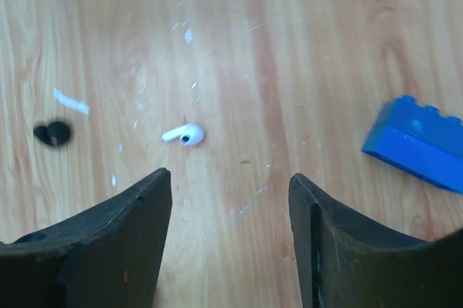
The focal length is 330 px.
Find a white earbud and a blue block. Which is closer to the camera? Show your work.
White earbud: pixel (187, 133), depth ≈ 24.9 cm
Blue block: pixel (420, 140), depth ≈ 20.9 cm
Comparison: 20.9 < 24.9
Closer to the camera: blue block
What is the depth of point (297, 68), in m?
0.248
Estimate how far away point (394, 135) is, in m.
0.211
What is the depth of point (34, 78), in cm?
26.3
